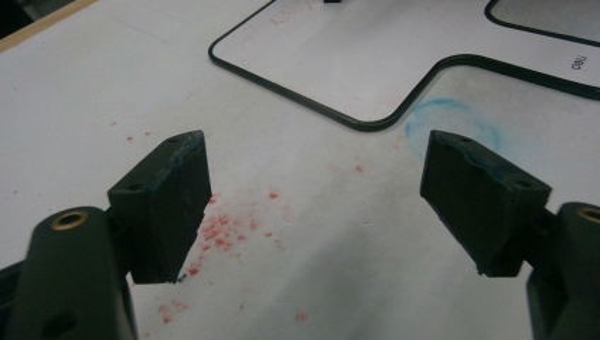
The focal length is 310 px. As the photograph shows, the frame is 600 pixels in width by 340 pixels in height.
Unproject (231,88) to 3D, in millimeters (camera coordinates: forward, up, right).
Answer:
(210, 56, -47)

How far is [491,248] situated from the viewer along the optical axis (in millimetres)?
79

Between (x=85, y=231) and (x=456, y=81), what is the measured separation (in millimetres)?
192

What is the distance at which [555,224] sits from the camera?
7.0 cm

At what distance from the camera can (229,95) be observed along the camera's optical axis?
0.678 ft

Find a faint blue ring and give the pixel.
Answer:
(453, 123)

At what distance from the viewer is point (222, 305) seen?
129mm

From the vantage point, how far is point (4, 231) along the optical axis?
0.169 metres

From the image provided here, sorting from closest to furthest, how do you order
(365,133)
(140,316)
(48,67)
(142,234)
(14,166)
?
(142,234), (140,316), (365,133), (14,166), (48,67)

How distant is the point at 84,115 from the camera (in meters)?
0.220

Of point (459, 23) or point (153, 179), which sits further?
point (459, 23)

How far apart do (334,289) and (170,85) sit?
18.4cm

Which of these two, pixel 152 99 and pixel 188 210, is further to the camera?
pixel 152 99

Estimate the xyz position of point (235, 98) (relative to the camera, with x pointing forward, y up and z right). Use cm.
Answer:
(20.4, 4.8, -4.3)

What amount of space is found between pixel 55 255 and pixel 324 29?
218 mm

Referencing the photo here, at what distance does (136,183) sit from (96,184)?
0.430 ft

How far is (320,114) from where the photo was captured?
183 mm

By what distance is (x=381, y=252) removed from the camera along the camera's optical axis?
0.131m
